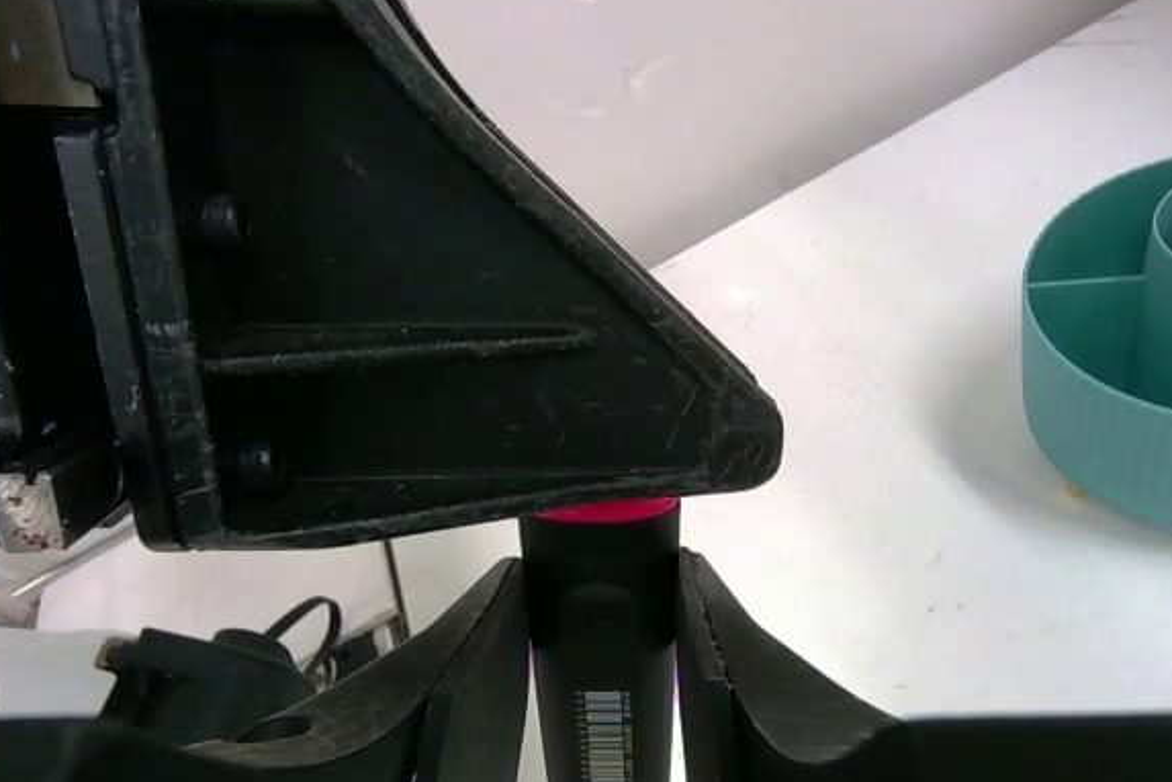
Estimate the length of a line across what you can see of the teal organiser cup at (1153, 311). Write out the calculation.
Real span ≈ 15.5 cm
Edge pixels: (1153, 164), (1153, 523)
Span in the image = 523 − 164 = 359 px
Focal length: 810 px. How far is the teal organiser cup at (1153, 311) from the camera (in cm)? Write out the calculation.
Depth = focal length × real span ÷ span in the image = 810 × 15.5 ÷ 359 = 35.0 cm
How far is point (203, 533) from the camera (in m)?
0.097
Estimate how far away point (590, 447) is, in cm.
11.7
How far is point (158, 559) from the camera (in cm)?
57.4
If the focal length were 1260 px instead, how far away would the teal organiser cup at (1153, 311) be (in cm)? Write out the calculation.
Depth = focal length × real span ÷ span in the image = 1260 × 15.5 ÷ 359 = 54.4 cm
